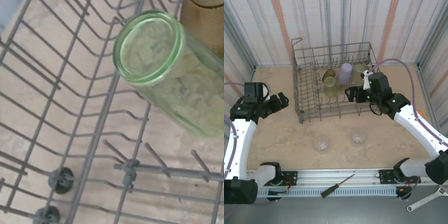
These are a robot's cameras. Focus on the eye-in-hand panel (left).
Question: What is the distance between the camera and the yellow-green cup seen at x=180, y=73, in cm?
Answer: 25.4cm

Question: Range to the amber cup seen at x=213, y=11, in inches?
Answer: 12.5in

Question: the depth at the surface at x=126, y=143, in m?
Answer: 0.451m

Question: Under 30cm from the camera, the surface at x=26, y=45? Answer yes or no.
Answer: no

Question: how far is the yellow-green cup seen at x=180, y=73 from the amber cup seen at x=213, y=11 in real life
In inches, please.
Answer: 4.0in

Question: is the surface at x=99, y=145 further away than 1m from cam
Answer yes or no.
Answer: no

